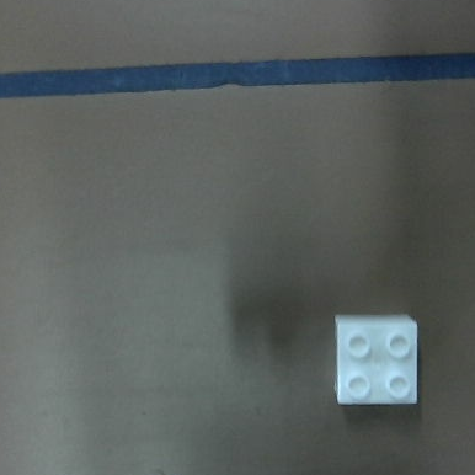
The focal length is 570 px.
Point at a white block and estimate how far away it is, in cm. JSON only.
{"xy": [378, 345], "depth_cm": 22.0}
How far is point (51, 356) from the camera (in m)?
0.228
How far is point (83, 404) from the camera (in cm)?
22.9
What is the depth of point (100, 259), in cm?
22.6
